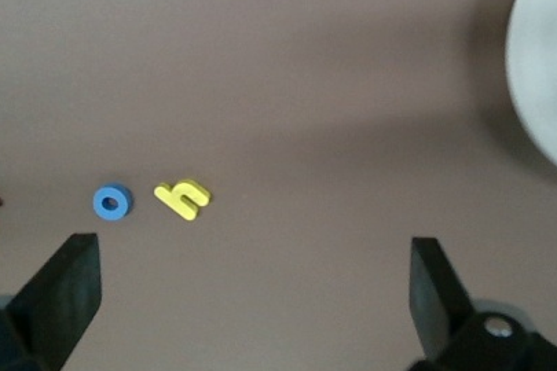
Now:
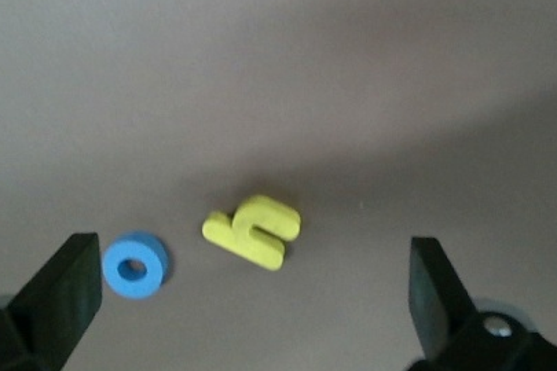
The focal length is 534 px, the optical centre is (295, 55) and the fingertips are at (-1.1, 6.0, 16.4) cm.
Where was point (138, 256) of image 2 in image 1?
[114, 197]
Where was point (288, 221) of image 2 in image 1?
[202, 196]
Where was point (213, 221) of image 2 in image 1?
[161, 187]
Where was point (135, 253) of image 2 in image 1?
[113, 195]
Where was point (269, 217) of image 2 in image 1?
[192, 191]
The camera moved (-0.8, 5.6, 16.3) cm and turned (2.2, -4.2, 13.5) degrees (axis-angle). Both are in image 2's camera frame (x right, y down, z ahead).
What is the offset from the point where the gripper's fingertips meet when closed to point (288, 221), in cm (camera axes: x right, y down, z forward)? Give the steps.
In image 1: (202, 196)
Lens distortion: small
Without the rotation = (202, 196) rotated by (-2.2, 4.2, -13.5) degrees = (279, 230)
Shift in x = 279 − 288 = -9 px, too small to triangulate
Estimated depth ≈ 20.1 cm
Right of the camera = (x − centre x) × depth ÷ focal length = (288 − 295) × 20.1 ÷ 534 = -0.3 cm
Down from the camera = (y − centre y) × depth ÷ focal length = (221 − 55) × 20.1 ÷ 534 = 6.2 cm
From the fingertips = (right, down, depth) − fingertips = (-0.3, 6.2, 20.1) − (-1.1, 6.0, 16.4) = (0.8, 0.2, 3.7) cm
Would the fingertips close on that exact spot? no
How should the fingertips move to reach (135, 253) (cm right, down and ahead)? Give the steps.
In image 1: (113, 195)
Lens distortion: small
Without the rotation = (113, 195) rotated by (-2.2, 4.2, -13.5) degrees = (193, 248)
Shift in x = 193 − 135 = 58 px
Pixels from centre = 193 − 295 = -102 px
Depth = (focal length × move right − pixels from centre × move ahead) ÷ shift = (534 × (-0.8) − (-102) × 16.3) ÷ 58 = (-427.2 − (-1662.6)) ÷ 58 = 1235.4 ÷ 58 = 21.3 cm
Right of the camera = (x − centre x) × depth ÷ focal length = (135 − 295) × 21.3 ÷ 534 = -6.4 cm
Down from the camera = (y − centre y) × depth ÷ focal length = (253 − 55) × 21.3 ÷ 534 = 7.9 cm
From the fingertips = (right, down, depth) − fingertips = (-6.4, 7.9, 21.3) − (-1.1, 6.0, 16.4) = (-5.3, 1.9, 4.9) cm
Would the fingertips close on that exact spot? no
